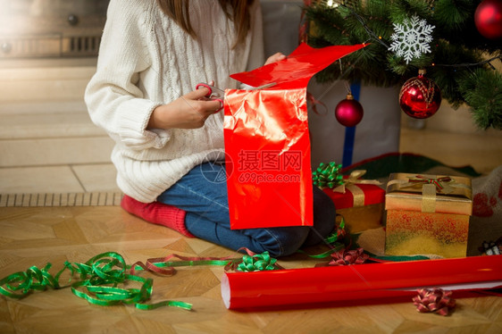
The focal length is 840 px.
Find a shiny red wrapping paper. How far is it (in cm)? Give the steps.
Location: (273, 140)
Edges: (255, 226), (302, 44)
Size in the image = sqrt((302 - 255)^2 + (226 - 44)^2) = 188 px
True size ≈ 39.6 cm
Distance = focal length * true size / size in the image = 840 * 39.6 / 188 = 176.9 cm
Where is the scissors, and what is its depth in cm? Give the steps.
Location: (221, 93)
Edges: (196, 88), (275, 84)
Size in the image = sqrt((275 - 196)^2 + (88 - 84)^2) = 79 px
True size ≈ 18.5 cm
Distance = focal length * true size / size in the image = 840 * 18.5 / 79 = 196.7 cm
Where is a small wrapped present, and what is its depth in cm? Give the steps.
Location: (427, 214)
Edges: (387, 219), (472, 210)
Size in the image = sqrt((472 - 387)^2 + (219 - 210)^2) = 85 px
True size ≈ 19.2 cm
Distance = focal length * true size / size in the image = 840 * 19.2 / 85 = 189.7 cm
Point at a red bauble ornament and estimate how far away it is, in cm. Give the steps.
Location: (420, 96)
Edges: (418, 118), (422, 70)
Size in the image = sqrt((422 - 418)^2 + (118 - 70)^2) = 48 px
True size ≈ 10.6 cm
Distance = focal length * true size / size in the image = 840 * 10.6 / 48 = 185.5 cm
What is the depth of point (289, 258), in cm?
194.3
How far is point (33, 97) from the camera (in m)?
2.477
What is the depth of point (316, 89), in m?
2.294
